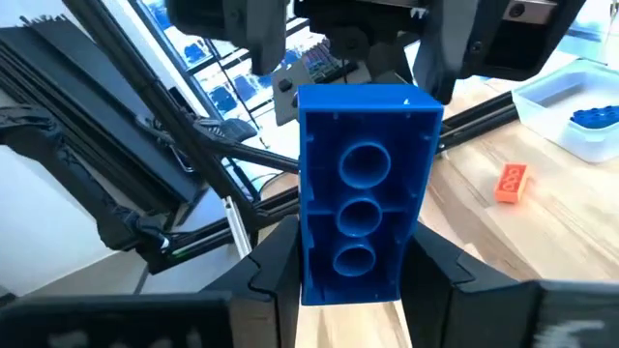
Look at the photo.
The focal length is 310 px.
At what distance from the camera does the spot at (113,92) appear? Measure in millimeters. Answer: 2642 millimeters
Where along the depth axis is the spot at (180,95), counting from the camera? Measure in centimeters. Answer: 344.7 centimeters
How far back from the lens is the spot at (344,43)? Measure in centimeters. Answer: 16.8 centimeters
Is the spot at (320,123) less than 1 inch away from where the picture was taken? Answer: no
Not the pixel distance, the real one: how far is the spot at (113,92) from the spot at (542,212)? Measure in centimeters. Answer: 309.6 centimeters
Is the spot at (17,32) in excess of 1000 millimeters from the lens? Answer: yes
